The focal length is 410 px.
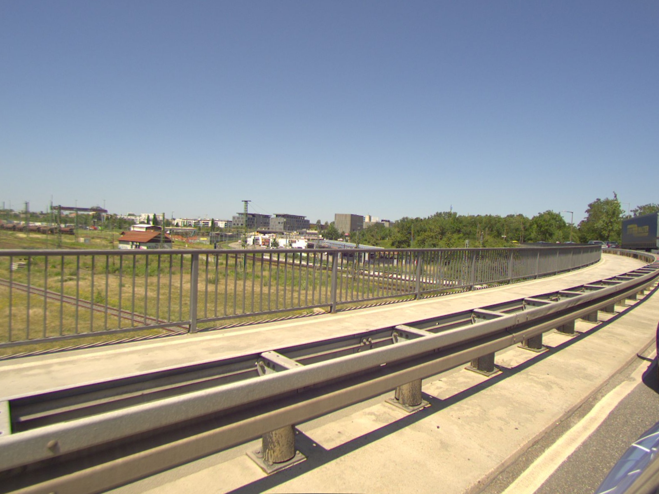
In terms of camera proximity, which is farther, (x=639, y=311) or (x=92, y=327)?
(x=92, y=327)

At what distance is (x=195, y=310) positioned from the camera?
4427cm

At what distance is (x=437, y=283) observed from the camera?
8.64m

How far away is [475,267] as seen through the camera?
986cm

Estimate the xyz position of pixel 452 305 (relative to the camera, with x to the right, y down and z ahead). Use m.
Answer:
(2.26, 1.04, 7.63)

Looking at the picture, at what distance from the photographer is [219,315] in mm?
42705

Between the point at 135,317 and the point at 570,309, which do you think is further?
the point at 135,317

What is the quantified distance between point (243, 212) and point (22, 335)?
151ft

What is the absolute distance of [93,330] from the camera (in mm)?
34766

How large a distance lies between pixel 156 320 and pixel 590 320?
4075 cm

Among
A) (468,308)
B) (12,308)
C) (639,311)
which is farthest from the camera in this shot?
(12,308)

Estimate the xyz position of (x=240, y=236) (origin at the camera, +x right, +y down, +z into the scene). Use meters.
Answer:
(-16.81, -1.82, 76.33)

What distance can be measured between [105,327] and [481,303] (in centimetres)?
3625

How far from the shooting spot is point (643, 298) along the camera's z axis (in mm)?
9925

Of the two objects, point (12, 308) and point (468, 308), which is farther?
point (12, 308)

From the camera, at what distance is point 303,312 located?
45.8m

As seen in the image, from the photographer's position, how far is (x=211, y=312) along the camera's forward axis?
43.7 meters

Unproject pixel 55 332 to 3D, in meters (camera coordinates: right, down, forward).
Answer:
(-22.99, 6.87, 33.66)

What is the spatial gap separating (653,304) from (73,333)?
37.6 meters

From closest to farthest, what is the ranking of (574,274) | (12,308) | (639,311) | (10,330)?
(639,311) < (574,274) < (10,330) < (12,308)

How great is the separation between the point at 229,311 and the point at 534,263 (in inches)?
1449

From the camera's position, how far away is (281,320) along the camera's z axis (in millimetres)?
42054

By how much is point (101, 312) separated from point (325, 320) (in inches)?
910
